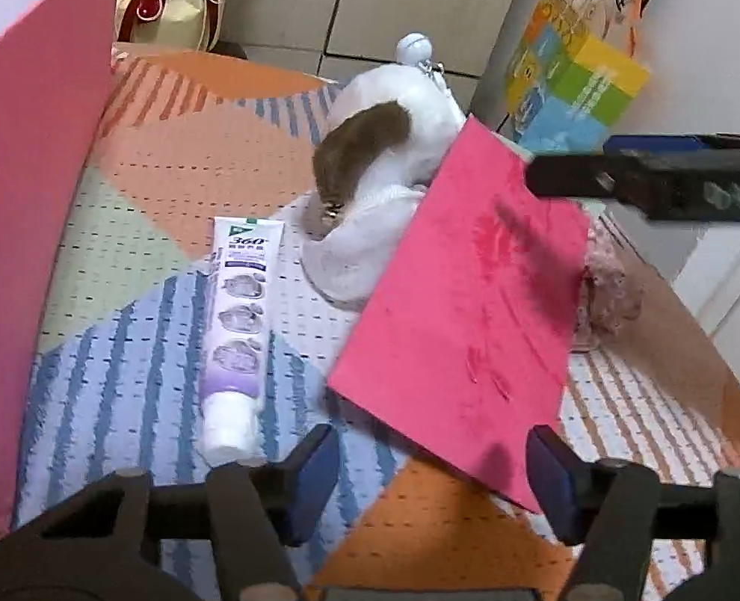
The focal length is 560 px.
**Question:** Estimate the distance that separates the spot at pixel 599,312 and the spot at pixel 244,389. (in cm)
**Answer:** 16.7

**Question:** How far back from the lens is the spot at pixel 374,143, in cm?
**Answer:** 22.7

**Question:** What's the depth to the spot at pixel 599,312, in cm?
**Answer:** 24.6

